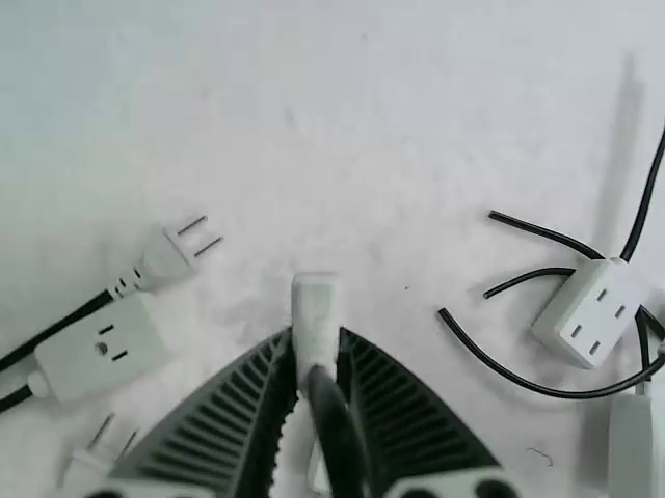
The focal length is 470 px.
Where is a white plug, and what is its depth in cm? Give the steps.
Pixel: (592, 310)
Edge pixels: (560, 353), (627, 263)
Apparent size = sqrt((627 - 560)^2 + (353 - 263)^2) = 112 px
Physical size: about 5.3 cm
Distance = focal length * physical size / apparent size = 470 * 5.3 / 112 = 22.2 cm
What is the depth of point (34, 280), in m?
0.210
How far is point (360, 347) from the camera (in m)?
0.113
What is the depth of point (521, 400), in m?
0.230
